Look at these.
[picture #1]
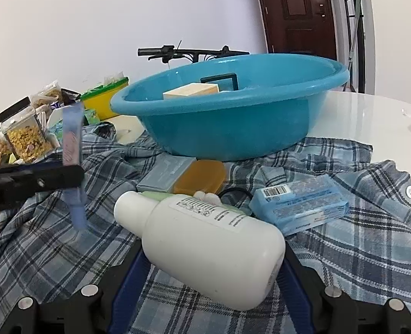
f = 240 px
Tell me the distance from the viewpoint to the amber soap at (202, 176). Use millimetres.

about 240mm

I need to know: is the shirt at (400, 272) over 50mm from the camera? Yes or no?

yes

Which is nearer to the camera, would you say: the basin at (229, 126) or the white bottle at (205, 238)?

the white bottle

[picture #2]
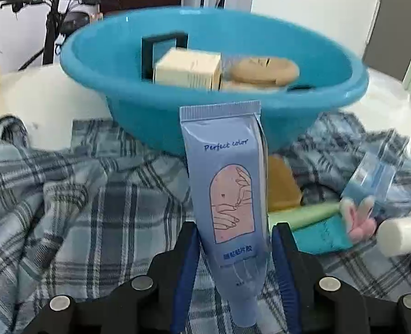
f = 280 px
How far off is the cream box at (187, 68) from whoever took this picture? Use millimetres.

about 243mm

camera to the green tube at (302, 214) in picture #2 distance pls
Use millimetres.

about 203mm

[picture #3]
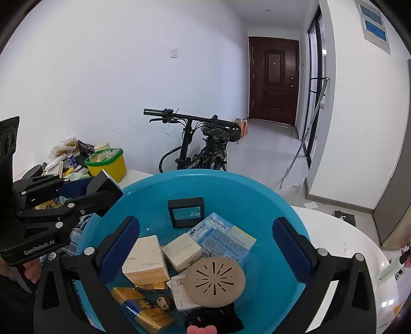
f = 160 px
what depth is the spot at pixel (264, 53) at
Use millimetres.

about 2729mm

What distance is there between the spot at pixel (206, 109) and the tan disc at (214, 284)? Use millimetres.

about 1797mm

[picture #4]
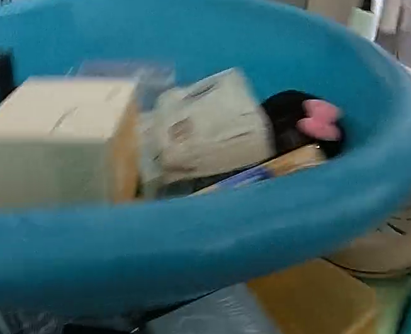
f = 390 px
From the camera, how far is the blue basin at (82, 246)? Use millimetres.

about 66mm

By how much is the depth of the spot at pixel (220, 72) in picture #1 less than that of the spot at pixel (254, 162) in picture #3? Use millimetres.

1579mm

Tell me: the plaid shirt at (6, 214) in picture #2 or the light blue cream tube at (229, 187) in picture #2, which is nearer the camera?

the light blue cream tube

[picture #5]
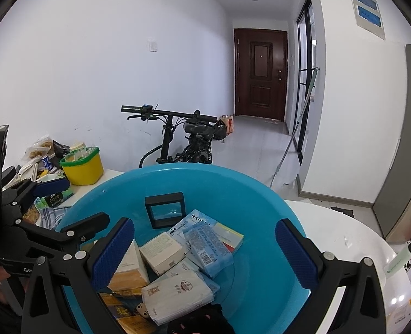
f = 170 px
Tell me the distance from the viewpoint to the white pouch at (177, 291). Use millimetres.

about 145mm

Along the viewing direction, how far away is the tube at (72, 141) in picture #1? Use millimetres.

about 177mm

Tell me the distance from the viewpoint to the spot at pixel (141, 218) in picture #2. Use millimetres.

about 212mm

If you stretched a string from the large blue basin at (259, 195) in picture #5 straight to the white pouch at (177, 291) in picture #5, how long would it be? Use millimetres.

about 178mm

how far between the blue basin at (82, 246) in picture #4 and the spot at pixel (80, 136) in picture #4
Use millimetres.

about 71mm

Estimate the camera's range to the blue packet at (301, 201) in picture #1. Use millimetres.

about 175mm

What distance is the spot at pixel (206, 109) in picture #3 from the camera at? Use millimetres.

about 1736mm

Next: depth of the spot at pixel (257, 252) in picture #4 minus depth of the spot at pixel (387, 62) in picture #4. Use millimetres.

about -128mm

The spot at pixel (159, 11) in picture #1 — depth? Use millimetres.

about 1210mm

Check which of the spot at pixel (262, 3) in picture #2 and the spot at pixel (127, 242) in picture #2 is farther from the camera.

the spot at pixel (262, 3) in picture #2

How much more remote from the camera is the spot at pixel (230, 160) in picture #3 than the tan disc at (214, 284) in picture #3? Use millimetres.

about 1952mm

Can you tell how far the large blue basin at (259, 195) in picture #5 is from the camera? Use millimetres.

about 247mm

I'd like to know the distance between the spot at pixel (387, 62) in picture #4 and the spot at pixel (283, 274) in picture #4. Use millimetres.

about 135mm

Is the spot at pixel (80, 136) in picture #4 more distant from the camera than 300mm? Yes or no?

no

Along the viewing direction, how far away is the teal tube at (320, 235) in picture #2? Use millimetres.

about 188mm

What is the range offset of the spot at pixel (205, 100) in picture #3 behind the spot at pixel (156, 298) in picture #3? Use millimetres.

about 1472mm

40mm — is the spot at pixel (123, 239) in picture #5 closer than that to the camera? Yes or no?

no

